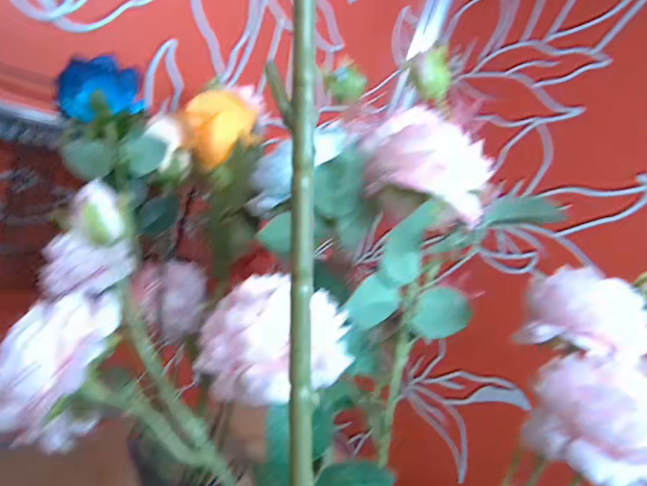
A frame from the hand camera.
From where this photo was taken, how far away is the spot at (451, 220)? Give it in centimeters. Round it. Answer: 31
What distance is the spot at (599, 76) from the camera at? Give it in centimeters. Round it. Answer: 71
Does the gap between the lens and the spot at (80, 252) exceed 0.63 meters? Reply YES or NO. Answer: NO
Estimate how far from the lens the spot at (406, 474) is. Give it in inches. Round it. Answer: 34
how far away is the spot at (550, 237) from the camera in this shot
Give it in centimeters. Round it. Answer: 74
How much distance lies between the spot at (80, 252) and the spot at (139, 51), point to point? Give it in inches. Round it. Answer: 15
